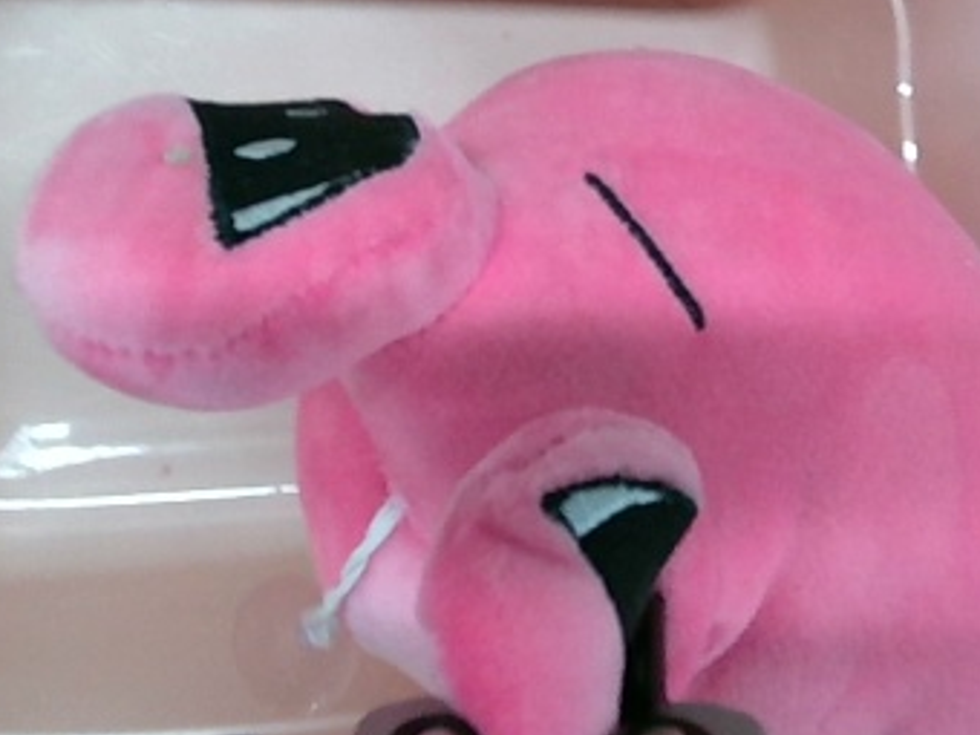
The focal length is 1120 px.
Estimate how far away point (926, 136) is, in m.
0.293
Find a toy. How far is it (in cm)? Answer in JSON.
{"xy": [615, 335], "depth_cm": 16.1}
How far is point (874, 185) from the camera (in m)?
0.192
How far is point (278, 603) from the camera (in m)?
0.338
